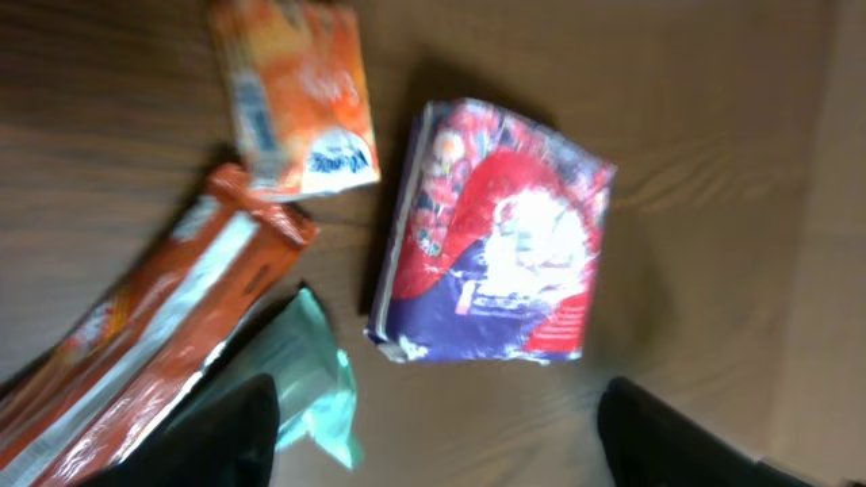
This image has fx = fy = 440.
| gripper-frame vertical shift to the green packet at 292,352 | 5 cm down |
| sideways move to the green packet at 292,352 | 6 cm left |
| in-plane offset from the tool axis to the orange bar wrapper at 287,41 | 5 cm left, then 7 cm up |
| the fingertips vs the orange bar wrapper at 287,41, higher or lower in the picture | lower |
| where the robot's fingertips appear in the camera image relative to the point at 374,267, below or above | below |
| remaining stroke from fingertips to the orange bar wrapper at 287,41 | 10 cm |
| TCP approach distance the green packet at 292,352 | 8 cm |
